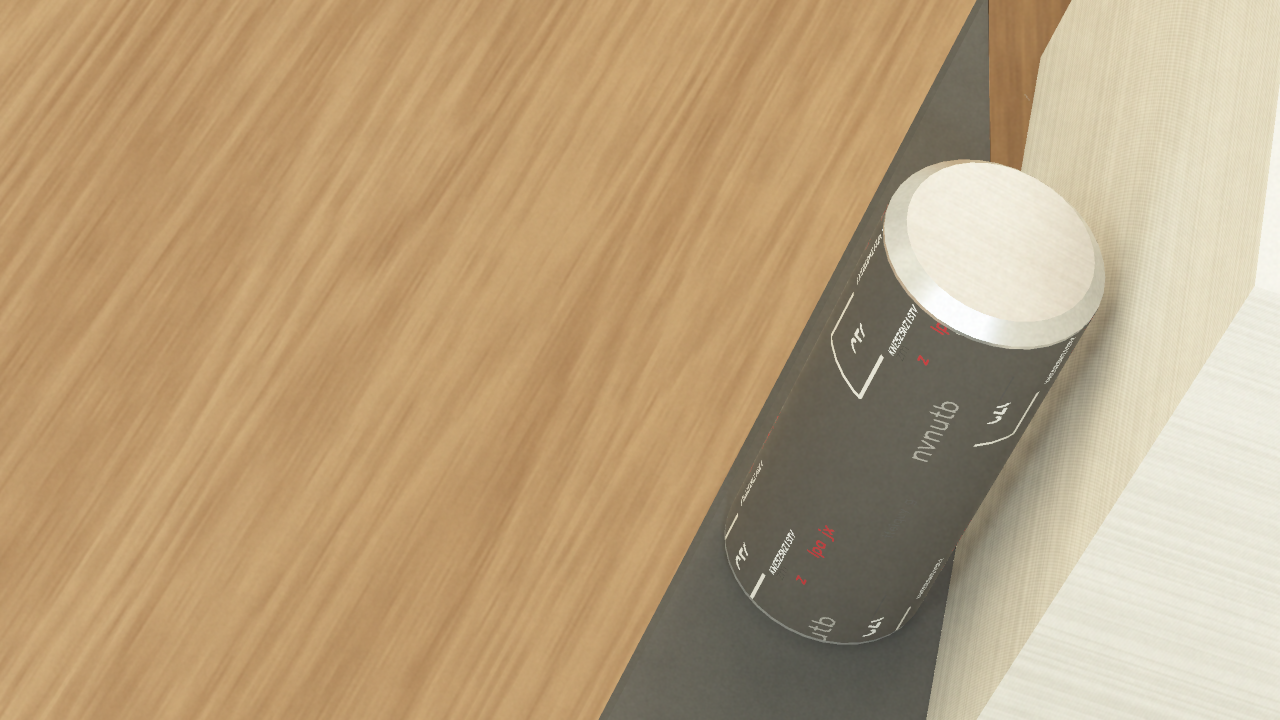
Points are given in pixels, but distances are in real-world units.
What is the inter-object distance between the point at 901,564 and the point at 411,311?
3.745 ft

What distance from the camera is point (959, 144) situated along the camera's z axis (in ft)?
3.906

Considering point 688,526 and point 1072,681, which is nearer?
point 1072,681

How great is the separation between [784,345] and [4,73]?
1.364 feet

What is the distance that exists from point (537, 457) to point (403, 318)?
0.099m

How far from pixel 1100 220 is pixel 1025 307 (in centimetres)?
8.7

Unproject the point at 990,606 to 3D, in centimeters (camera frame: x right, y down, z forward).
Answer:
(8.3, 5.9, 104.1)

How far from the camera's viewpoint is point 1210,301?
0.918 m

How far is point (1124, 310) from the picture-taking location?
100.0 cm

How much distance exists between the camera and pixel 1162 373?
0.941m

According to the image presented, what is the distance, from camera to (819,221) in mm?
2283

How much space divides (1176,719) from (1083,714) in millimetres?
21

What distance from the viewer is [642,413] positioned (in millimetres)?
2177

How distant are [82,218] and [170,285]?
0.056 meters

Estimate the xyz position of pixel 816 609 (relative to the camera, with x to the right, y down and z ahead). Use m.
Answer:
(0.043, 0.061, 1.065)

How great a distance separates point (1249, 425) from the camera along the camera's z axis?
918 mm

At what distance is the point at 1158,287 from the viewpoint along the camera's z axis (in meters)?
0.973

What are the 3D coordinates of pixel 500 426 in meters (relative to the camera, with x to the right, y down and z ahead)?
(-0.068, 0.033, 2.148)

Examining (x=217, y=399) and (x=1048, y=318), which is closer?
(x=1048, y=318)

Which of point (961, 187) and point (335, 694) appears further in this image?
point (335, 694)

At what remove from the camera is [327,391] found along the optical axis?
6.992 ft
